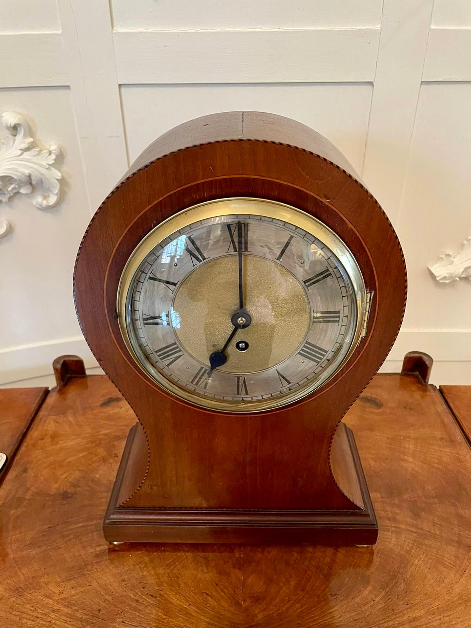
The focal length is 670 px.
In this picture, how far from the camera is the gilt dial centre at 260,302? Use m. about 0.567 metres
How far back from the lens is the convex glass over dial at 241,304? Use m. about 0.567 metres
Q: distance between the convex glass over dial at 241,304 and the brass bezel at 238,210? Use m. about 0.082 metres
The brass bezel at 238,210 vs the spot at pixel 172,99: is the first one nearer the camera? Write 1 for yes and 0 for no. 1
